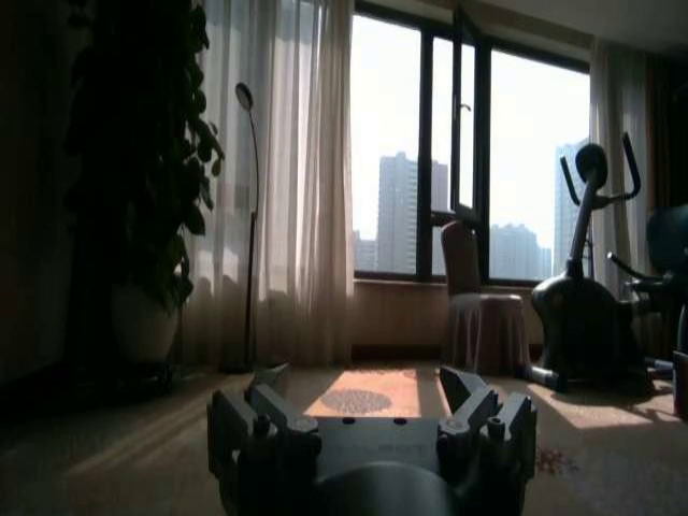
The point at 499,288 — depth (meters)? 3.137
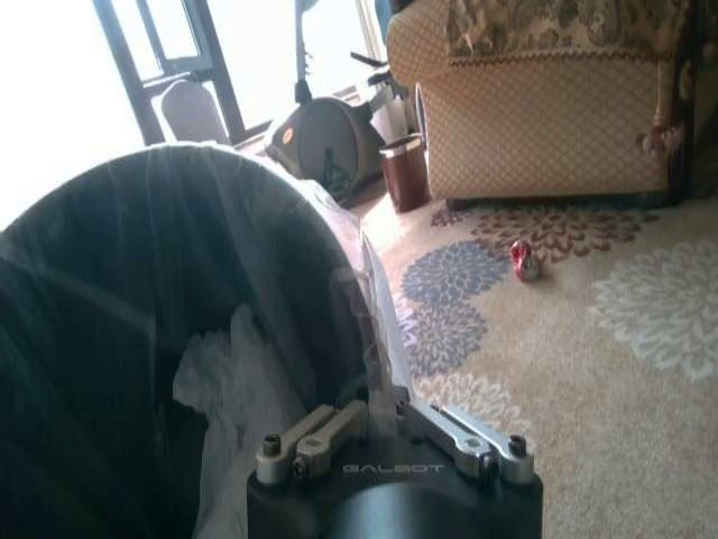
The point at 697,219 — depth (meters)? 0.959
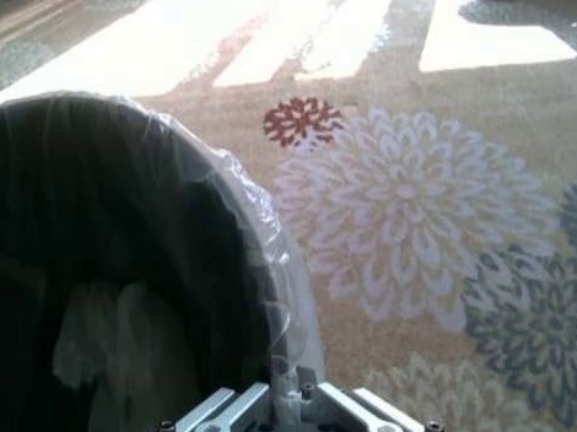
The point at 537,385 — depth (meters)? 0.571
